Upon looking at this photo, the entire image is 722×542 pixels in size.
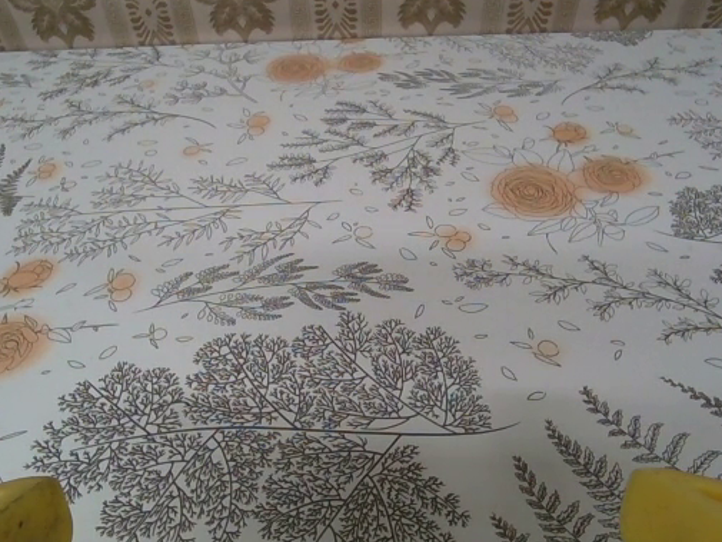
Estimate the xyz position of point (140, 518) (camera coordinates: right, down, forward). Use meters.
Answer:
(-0.068, 0.076, 0.166)

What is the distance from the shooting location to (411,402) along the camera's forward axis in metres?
0.193

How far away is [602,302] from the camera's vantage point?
8.73 inches

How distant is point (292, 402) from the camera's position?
0.193 metres

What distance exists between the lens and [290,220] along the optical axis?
0.260m

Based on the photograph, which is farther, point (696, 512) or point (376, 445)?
point (376, 445)

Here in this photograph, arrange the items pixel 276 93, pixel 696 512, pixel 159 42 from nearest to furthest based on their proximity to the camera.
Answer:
pixel 696 512 → pixel 276 93 → pixel 159 42

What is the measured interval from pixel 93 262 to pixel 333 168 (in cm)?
12.4

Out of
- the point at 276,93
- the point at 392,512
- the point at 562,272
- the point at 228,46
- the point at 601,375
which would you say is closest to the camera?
the point at 392,512

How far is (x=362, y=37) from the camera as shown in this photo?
0.391 m

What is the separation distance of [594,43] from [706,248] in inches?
7.64

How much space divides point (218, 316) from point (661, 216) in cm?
20.0

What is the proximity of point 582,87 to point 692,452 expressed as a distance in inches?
9.08

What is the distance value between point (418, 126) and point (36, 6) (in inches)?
12.55

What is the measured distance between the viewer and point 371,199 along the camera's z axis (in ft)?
0.885

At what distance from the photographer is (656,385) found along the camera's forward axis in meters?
0.195

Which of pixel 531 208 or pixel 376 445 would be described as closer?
pixel 376 445

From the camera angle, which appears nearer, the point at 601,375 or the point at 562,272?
the point at 601,375

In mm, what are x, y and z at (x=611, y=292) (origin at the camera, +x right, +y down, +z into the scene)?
(99, 9, 225)

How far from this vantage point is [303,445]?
0.599 ft

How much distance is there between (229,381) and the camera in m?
0.200

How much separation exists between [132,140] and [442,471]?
0.248 m

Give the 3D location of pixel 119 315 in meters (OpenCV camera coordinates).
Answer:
(-0.099, 0.018, 0.223)
